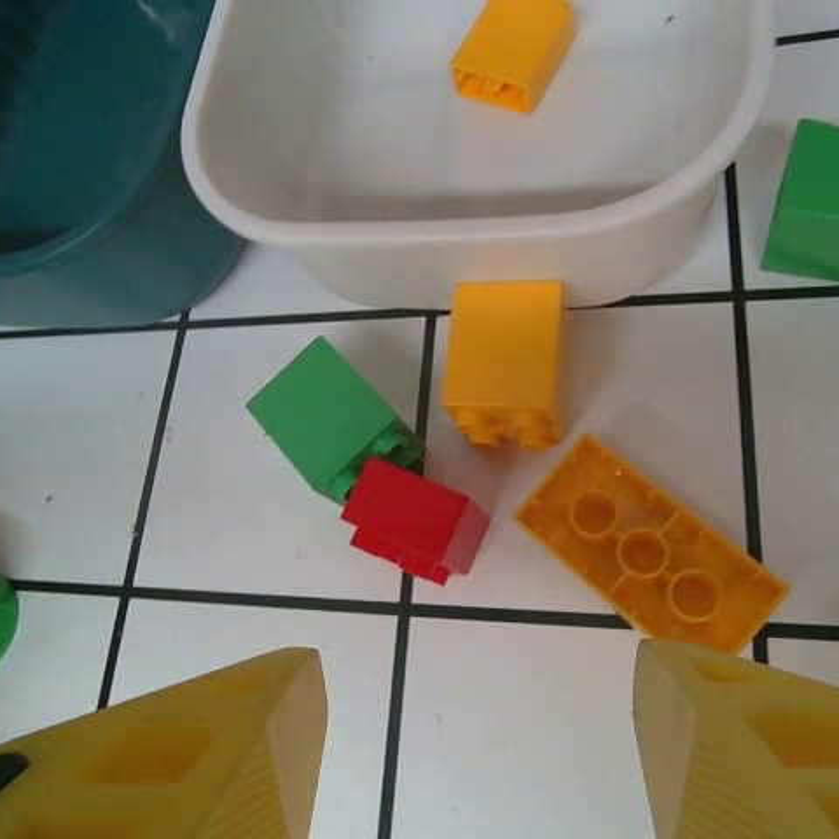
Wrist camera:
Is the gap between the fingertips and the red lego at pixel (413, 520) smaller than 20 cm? Yes
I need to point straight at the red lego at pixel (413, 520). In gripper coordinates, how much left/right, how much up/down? 1.5 cm left, 3.2 cm down
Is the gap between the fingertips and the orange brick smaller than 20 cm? Yes
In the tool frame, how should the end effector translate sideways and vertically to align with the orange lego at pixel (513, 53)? 1.6 cm right, 8.2 cm up
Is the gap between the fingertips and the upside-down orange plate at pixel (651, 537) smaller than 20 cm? Yes
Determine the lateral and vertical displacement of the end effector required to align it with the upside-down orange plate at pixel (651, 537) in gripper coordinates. 4.7 cm right, 3.3 cm down
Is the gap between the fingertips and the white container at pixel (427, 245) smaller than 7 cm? No
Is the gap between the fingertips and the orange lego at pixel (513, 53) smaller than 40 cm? Yes
